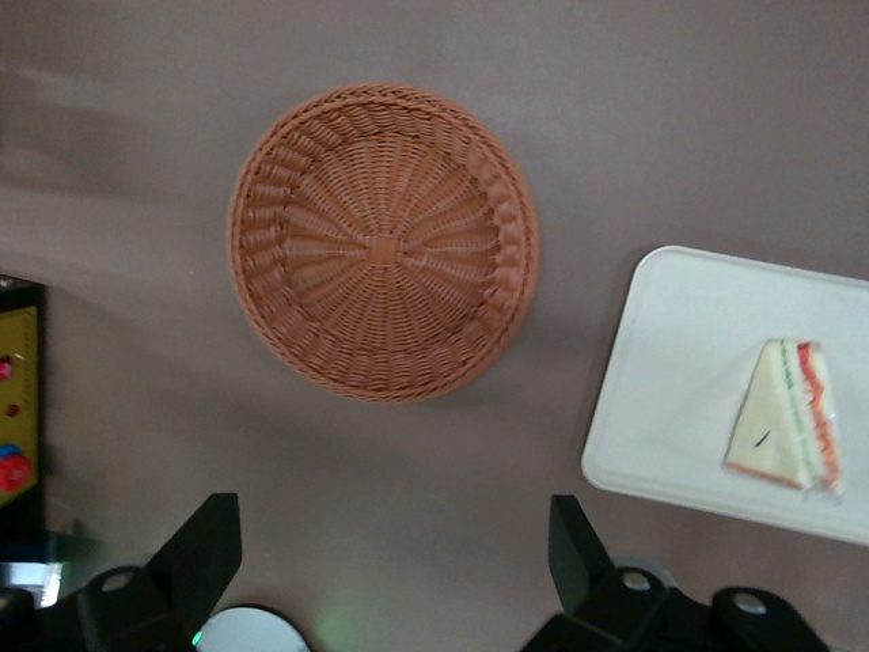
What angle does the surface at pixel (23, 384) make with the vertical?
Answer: 1 deg.
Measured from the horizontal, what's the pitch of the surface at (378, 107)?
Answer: 63 deg.
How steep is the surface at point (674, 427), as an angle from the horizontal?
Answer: 0 deg.
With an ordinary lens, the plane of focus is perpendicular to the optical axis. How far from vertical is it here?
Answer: 75 deg.
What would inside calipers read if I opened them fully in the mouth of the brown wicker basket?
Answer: 10.8 inches.
